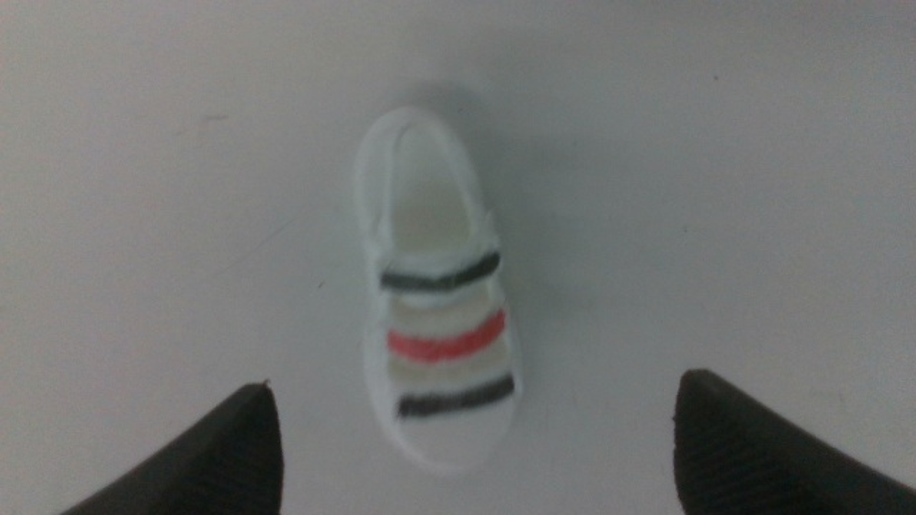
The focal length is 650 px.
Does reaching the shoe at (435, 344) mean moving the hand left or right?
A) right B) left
B
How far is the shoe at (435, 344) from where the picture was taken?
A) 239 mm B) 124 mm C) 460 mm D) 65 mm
A
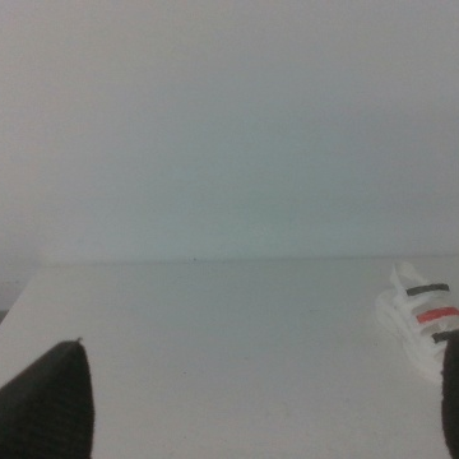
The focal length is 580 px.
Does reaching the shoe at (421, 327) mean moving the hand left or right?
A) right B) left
A
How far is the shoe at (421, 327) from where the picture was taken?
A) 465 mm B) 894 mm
A
